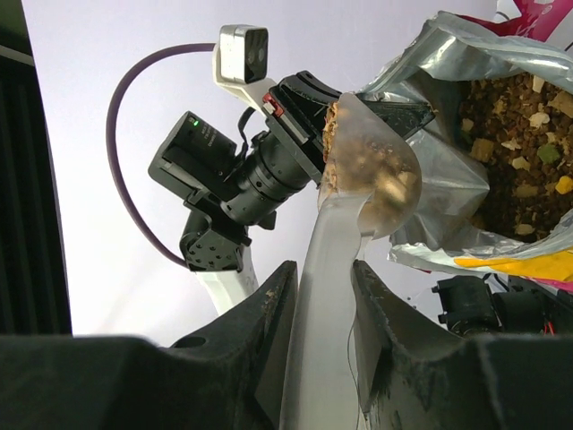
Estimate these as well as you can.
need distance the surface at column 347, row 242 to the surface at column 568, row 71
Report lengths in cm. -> approx. 12.5 centimeters
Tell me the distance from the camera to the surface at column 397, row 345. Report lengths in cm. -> approx. 6.9 centimeters
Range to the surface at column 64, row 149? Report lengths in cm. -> approx. 89.9 centimeters
